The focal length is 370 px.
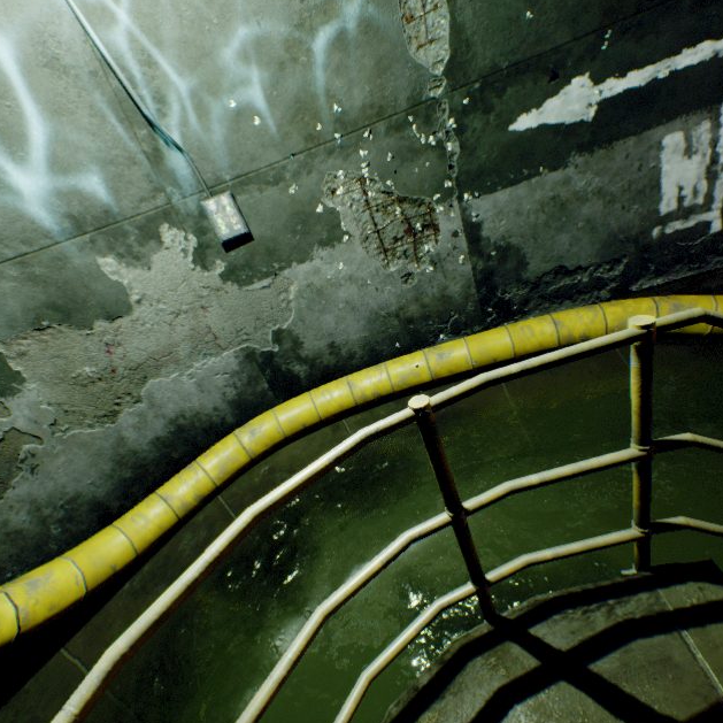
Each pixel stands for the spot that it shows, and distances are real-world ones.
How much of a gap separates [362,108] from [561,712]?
419cm

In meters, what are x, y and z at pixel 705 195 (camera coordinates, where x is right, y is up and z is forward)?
(3.48, 1.68, 3.72)

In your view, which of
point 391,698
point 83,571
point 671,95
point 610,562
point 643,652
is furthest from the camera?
point 671,95

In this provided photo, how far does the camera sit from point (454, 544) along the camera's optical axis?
311 centimetres

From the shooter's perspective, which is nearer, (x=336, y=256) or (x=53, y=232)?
(x=53, y=232)

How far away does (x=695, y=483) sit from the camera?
286 centimetres

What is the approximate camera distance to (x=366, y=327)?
4473mm

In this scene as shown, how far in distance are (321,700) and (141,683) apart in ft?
4.86

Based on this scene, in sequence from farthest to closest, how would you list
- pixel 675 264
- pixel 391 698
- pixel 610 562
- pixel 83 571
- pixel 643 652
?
pixel 675 264
pixel 83 571
pixel 610 562
pixel 391 698
pixel 643 652

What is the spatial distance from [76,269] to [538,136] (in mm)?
4423

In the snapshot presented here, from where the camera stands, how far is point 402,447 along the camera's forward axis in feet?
13.4

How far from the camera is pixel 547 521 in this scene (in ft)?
9.86

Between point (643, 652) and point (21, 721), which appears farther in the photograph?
point (21, 721)

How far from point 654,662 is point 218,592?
322 cm

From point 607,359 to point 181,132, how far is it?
15.5 feet

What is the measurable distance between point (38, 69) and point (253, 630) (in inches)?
173

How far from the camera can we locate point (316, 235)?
3.93 metres

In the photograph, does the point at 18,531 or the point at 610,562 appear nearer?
the point at 610,562

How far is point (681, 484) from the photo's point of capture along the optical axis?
290 centimetres

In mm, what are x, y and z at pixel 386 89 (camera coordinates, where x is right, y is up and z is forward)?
(226, 2424, 3277)

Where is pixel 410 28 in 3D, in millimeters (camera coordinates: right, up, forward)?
(401, 2697, 2981)

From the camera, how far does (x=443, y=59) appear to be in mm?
3163

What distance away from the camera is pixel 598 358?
407 cm
